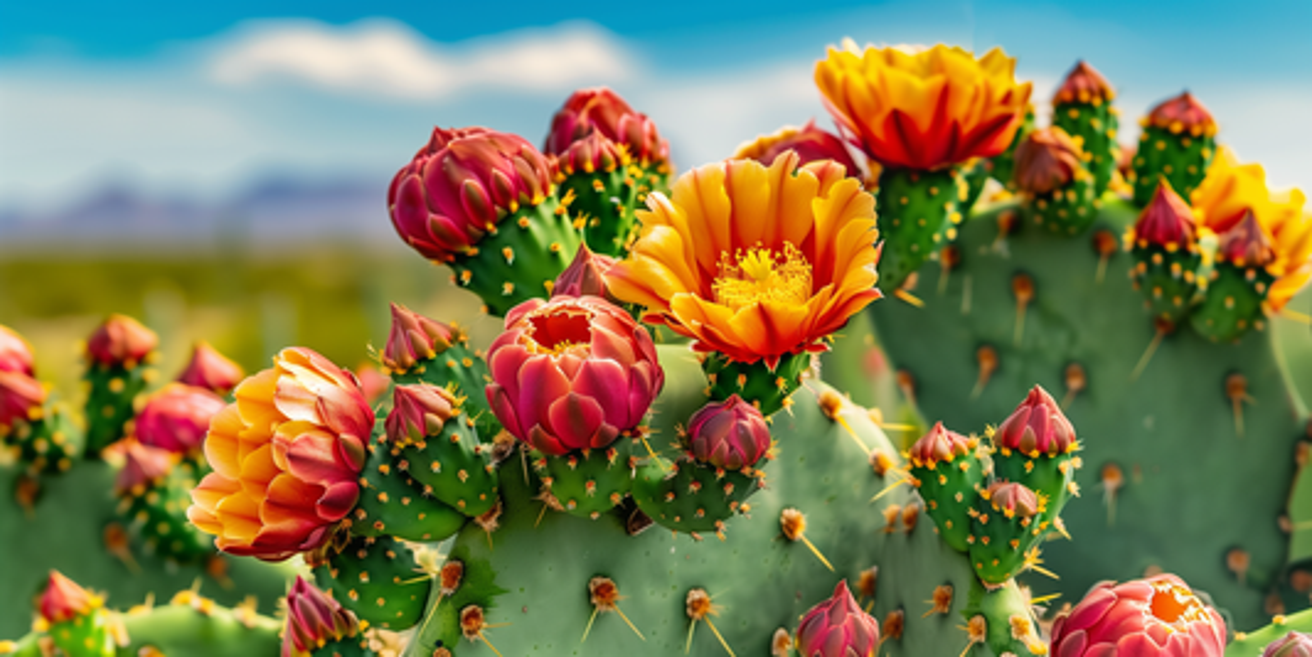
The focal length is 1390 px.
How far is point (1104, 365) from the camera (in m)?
0.58
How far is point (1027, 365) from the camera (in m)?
0.59
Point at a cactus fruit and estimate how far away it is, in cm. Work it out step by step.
Pixel: (486, 215)
Edges: (417, 153), (555, 276)
Size in pixels = sqrt((555 - 417)**2 + (276 - 153)**2) = 185 px
True size ~ 5.5 cm
Depth = focal length * true size / size in pixels = 1390 * 5.5 / 185 = 41.3 cm
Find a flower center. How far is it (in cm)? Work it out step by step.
Pixel: (761, 276)
Edges: (712, 284), (808, 271)
Size in pixels = sqrt((808 - 712)**2 + (284 - 271)**2) = 97 px
True size ~ 2.7 cm
Depth = focal length * true size / size in pixels = 1390 * 2.7 / 97 = 38.7 cm
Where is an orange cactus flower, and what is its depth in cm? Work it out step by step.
Pixel: (754, 257)
Edges: (606, 279), (877, 237)
Size in pixels = sqrt((877 - 606)**2 + (279 - 237)**2) = 274 px
True size ~ 7.5 cm
Depth = focal length * true size / size in pixels = 1390 * 7.5 / 274 = 38.0 cm
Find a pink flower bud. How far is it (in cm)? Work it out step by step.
Pixel: (572, 375)
Edges: (493, 380), (658, 367)
Size in pixels = sqrt((658 - 493)**2 + (380 - 367)**2) = 166 px
True size ~ 4.2 cm
Depth = focal length * true size / size in pixels = 1390 * 4.2 / 166 = 35.2 cm
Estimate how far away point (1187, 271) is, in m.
0.53
